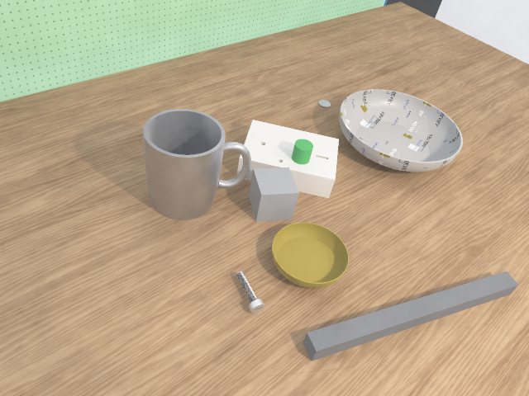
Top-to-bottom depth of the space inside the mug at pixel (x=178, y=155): 9.7 cm
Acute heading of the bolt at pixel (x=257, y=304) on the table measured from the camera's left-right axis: 64 deg
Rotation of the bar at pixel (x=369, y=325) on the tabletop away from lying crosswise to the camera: 22 deg
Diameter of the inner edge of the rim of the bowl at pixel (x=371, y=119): 17.8 cm
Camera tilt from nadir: 47 deg
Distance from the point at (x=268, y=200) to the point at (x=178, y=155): 12.1 cm
